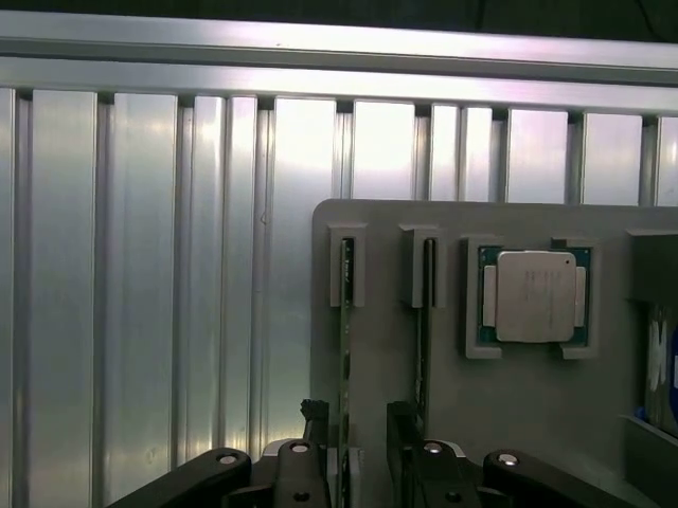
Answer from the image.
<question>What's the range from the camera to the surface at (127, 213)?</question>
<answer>208 mm.</answer>
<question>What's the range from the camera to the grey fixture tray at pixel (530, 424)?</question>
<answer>209 mm.</answer>
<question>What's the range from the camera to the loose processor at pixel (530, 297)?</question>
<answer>194 mm.</answer>
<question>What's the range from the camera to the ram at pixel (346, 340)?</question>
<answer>195 mm.</answer>
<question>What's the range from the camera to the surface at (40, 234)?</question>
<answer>206 mm.</answer>
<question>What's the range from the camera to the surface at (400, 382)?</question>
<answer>205 mm.</answer>
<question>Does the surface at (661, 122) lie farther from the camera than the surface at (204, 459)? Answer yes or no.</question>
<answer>Yes.</answer>
